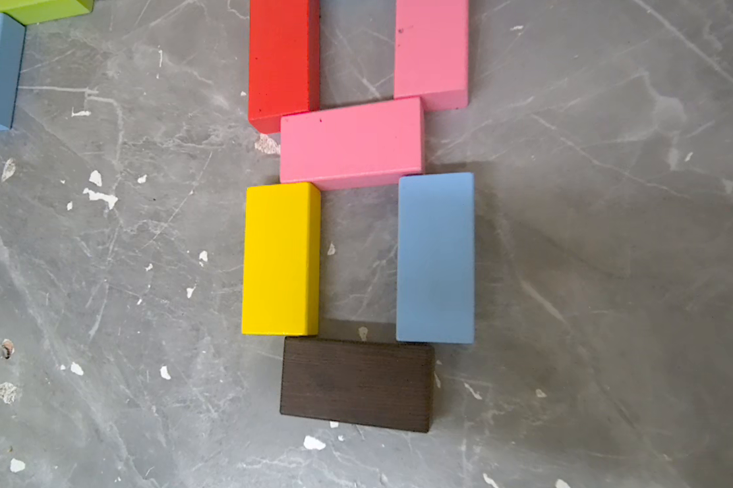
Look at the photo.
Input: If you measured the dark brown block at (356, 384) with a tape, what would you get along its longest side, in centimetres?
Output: ~6 centimetres
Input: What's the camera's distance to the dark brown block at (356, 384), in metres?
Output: ~0.17 metres
